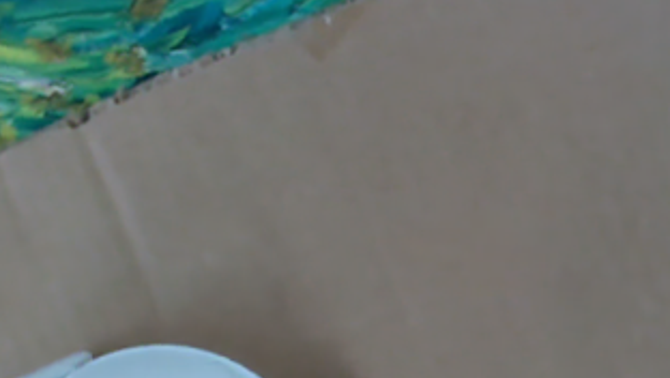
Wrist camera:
depth to the spot at pixel x=361, y=185	33.9 centimetres
est. distance the spot at pixel x=162, y=22 to the spot at pixel x=664, y=303	20.0 centimetres
camera-to-spot at pixel x=142, y=11 distance	35.3 centimetres
the spot at pixel x=664, y=303 distance from lens	32.2 centimetres
lens-to-spot at pixel x=67, y=183 distance	35.3 centimetres
true distance the spot at pixel x=361, y=185 to the spot at pixel x=649, y=59	10.8 centimetres
lens-to-spot at pixel x=492, y=357 distance	33.1 centimetres
the spot at pixel x=649, y=59 depth	32.5 centimetres
